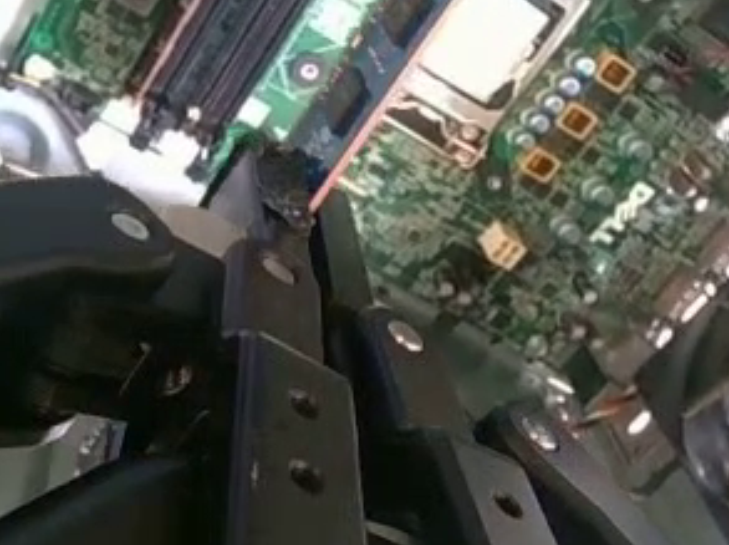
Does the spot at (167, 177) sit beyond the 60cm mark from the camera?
nope
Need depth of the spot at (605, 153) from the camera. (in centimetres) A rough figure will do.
34cm
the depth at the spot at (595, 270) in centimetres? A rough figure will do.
36cm
